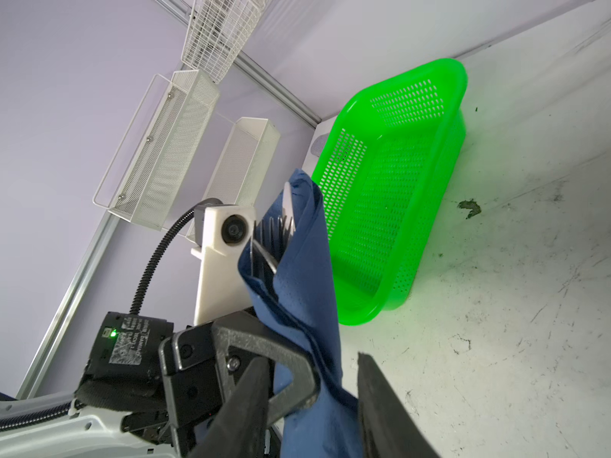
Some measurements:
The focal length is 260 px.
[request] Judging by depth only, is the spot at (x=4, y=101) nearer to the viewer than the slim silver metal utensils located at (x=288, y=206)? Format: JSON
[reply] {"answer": false}
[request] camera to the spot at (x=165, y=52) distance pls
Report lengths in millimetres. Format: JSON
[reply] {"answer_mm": 621}
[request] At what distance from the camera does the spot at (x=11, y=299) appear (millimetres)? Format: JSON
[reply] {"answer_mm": 522}
